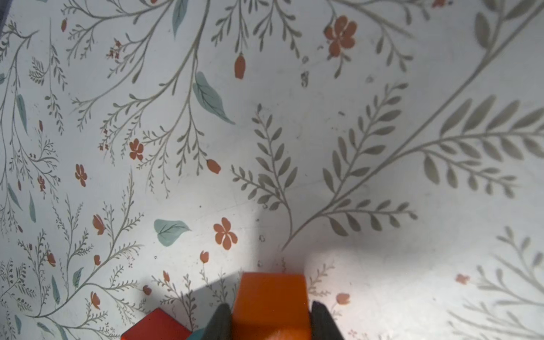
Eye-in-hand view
Prompt: Give me the depth of the spot at <511, 98>. Round it.
Response: The spot at <511, 98> sits about 8 cm away.

Prompt: How far would I have to move to get from the spot at <92, 165> to the spot at <214, 143> in a straight line? Round it.
Response: ~12 cm

Prompt: How far into the scene is the spot at <136, 10>, counting from the camera? Round it.
Response: I'd say 15 cm.

Prompt: Straight-line distance, the spot at <511, 98> to the spot at <136, 10>? Round it.
Response: About 18 cm.

